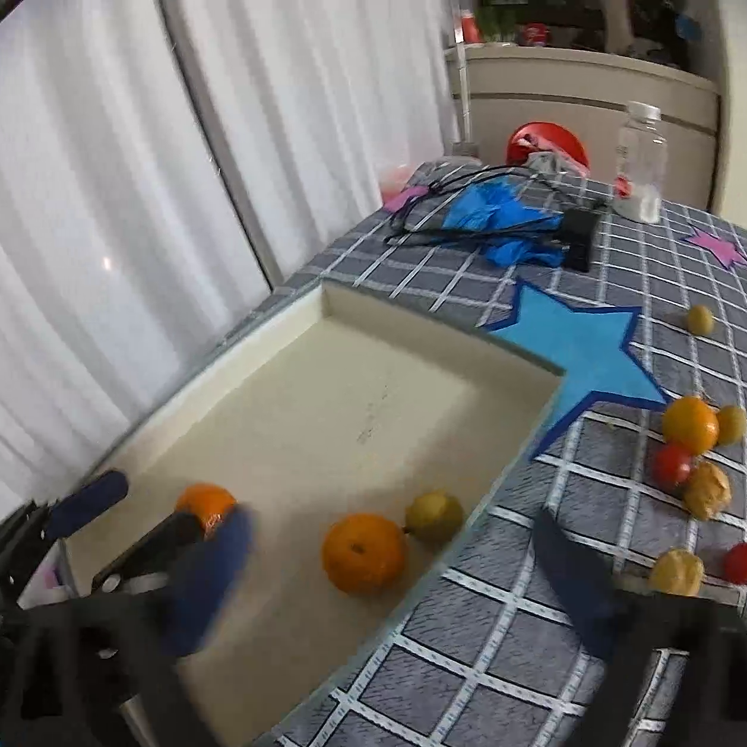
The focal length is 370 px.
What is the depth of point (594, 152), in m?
1.023
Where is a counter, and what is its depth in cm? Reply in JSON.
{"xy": [504, 671], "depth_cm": 12.3}
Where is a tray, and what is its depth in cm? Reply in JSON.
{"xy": [243, 362], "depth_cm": 26.5}
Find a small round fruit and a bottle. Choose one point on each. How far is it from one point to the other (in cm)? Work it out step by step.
Small round fruit: at (434, 515), depth ≈ 15.2 cm
Bottle: at (640, 172), depth ≈ 29.7 cm
Offset across the image ≈ 43.4 cm
Depth offset = 29.7 - 15.2 = 14.5 cm
Straight-line distance = sqrt(offset across the image^2 + depth offset^2) = sqrt(43.4^2 + 14.5^2) = 45.8 cm
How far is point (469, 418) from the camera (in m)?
0.207
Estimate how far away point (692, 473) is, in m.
0.141
